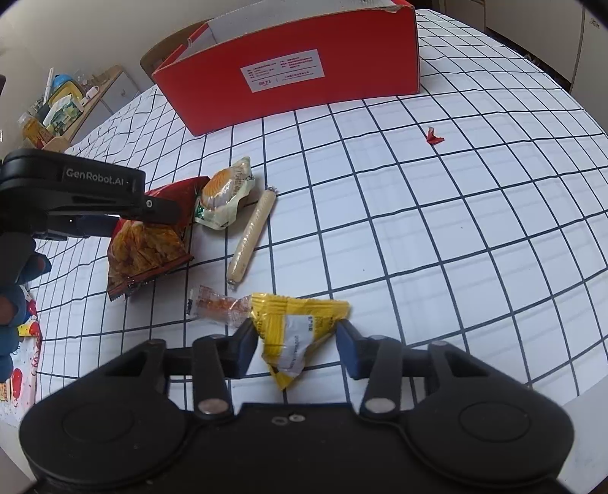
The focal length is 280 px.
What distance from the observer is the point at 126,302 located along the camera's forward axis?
0.761ft

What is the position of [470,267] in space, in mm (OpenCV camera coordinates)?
(113, 5, 161)

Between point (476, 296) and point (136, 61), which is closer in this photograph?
point (476, 296)

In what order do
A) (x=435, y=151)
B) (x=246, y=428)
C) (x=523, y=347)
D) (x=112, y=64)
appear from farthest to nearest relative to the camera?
1. (x=112, y=64)
2. (x=435, y=151)
3. (x=523, y=347)
4. (x=246, y=428)

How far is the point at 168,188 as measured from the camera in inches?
7.92

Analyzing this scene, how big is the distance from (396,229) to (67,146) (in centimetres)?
86.6

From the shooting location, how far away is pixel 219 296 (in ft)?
0.66

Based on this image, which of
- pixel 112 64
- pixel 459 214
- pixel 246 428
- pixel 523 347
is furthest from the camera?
pixel 112 64

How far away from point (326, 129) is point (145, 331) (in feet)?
0.82

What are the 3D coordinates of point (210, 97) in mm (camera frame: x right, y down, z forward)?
(-97, -180, 268)

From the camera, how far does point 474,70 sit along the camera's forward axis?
0.825 feet

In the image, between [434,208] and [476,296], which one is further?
[434,208]

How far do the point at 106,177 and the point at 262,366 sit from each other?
0.475 feet

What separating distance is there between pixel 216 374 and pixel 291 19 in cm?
48.0

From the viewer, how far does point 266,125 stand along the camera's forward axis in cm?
28.8

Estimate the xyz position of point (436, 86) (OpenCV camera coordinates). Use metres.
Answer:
(0.157, -0.197, 0.250)

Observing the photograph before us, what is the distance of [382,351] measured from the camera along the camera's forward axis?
0.282ft

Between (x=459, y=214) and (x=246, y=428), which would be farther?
(x=459, y=214)

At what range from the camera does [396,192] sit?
0.663 feet

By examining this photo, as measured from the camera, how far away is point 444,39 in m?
0.31

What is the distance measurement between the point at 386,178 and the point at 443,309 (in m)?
0.11

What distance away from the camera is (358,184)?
215mm

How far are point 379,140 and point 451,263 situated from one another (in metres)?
0.13
